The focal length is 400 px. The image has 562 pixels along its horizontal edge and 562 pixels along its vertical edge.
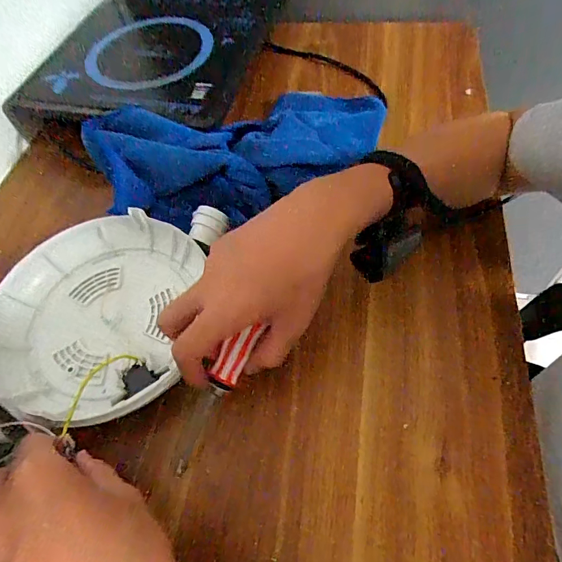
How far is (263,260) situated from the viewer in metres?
0.306

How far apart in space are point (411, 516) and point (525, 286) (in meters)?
0.989

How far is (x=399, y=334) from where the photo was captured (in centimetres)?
34.6

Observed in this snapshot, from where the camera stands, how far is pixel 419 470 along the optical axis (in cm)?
30.0

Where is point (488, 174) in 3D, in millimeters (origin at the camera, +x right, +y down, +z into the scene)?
(209, -107, 406)

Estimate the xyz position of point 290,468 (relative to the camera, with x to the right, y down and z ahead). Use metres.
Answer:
(0.007, 0.144, 0.309)

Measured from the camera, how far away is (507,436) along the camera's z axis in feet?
1.020

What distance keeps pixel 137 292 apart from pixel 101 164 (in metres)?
0.170

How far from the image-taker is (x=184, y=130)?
436mm

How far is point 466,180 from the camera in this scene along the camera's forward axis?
0.417 m

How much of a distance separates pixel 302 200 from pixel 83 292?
0.814 feet

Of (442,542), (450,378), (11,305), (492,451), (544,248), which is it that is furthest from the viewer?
(544,248)

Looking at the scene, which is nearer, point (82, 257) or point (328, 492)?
point (328, 492)

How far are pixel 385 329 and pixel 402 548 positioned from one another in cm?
15.8

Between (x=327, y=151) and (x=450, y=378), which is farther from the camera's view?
(x=327, y=151)

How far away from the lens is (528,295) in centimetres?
112.8

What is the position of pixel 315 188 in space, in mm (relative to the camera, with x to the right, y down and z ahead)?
(26, -68, 298)

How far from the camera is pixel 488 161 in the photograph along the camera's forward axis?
1.288 ft

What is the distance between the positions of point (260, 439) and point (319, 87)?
20.48 inches

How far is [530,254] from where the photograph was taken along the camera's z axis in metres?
1.017

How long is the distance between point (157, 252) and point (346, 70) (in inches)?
15.06

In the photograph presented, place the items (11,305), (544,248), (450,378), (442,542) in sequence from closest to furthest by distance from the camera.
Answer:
(442,542)
(450,378)
(11,305)
(544,248)

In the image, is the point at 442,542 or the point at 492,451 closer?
the point at 442,542
